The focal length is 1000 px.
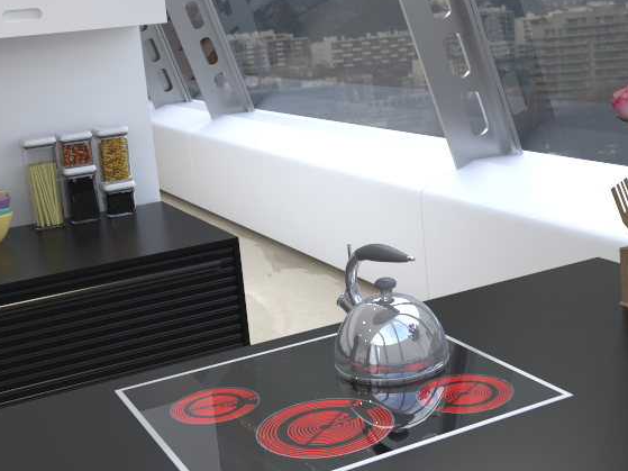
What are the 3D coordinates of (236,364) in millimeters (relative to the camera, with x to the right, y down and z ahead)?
(-152, 253, 1996)

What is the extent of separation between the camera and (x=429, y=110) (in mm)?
5331

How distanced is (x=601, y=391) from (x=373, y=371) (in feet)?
1.32

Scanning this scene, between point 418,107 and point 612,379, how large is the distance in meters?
3.81

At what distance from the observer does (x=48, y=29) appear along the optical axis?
10.5 ft

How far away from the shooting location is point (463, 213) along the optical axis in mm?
4341

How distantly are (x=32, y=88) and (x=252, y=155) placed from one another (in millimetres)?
3080

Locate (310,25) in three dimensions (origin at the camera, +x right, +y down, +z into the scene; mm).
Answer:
(-22, -1311, 6151)

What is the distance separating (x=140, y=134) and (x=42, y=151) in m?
0.42

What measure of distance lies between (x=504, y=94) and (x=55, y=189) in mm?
2181

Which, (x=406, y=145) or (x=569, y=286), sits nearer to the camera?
(x=569, y=286)

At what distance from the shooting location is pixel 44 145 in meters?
3.43

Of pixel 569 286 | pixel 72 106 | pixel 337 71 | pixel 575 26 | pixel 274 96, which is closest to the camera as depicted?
pixel 569 286

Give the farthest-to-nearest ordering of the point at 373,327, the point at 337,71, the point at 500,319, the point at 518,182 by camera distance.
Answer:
the point at 337,71, the point at 518,182, the point at 500,319, the point at 373,327

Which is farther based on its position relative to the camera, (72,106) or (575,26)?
(575,26)

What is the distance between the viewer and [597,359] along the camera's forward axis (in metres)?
1.83

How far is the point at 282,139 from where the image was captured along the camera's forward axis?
6.44m

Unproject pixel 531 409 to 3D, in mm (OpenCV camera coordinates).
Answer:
(360, 286, 1650)

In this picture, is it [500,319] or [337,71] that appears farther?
[337,71]

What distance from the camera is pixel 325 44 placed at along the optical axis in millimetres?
6093

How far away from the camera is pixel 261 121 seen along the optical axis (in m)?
7.12

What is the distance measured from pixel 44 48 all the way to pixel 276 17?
3200mm

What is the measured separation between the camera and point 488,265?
424 centimetres
